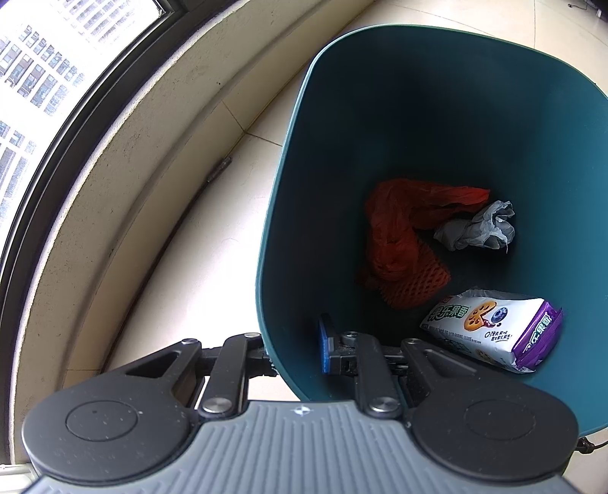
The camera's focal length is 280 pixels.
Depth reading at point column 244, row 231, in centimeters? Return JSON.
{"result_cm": 40.3}
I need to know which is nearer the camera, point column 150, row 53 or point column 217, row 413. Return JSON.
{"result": "point column 217, row 413"}
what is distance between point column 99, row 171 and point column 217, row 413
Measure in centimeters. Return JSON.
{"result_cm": 39.8}
